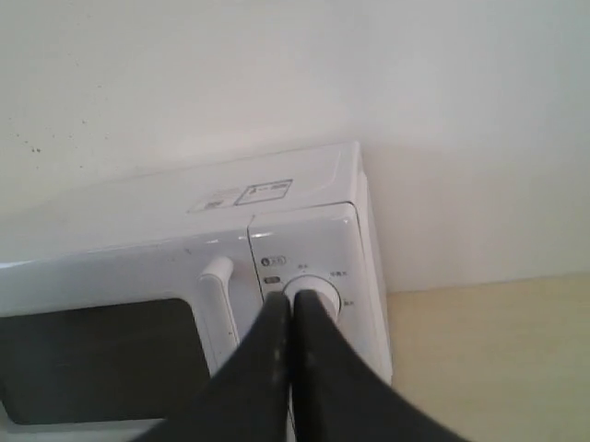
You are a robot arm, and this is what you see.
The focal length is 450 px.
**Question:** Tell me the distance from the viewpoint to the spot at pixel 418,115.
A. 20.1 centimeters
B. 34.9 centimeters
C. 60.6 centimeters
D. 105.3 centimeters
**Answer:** C.

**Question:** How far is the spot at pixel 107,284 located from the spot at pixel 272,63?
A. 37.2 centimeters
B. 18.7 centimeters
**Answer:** A.

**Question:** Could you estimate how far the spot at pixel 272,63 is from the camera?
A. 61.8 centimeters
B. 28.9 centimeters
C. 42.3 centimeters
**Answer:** A.

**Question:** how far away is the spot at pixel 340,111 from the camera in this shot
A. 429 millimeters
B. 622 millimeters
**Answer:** B.

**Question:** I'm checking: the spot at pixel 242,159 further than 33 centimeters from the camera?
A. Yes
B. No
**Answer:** A.

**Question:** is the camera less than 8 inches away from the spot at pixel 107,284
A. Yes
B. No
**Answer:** B.

